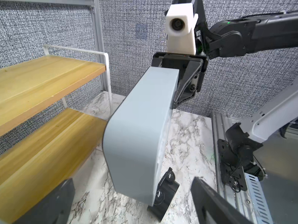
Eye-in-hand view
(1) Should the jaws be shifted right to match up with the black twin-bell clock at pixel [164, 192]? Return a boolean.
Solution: true
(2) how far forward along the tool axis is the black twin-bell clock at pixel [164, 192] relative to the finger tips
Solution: 5.0 in from the fingertips.
